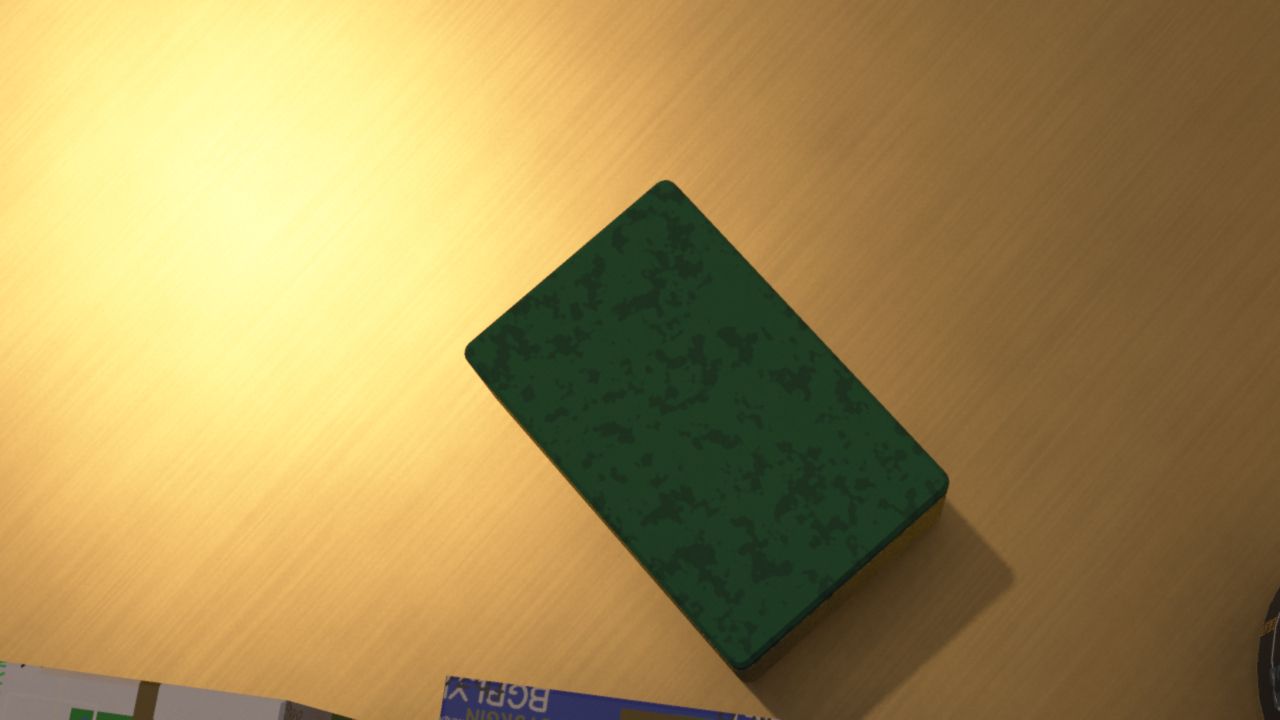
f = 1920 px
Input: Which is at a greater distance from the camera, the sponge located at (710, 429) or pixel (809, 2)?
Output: pixel (809, 2)
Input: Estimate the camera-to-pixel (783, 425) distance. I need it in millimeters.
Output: 389
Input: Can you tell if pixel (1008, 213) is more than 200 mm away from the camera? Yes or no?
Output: yes
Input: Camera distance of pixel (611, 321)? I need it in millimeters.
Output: 398
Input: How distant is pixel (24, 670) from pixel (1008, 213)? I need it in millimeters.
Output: 230
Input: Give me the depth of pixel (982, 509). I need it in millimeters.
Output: 417
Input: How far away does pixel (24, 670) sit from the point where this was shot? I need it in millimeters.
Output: 365
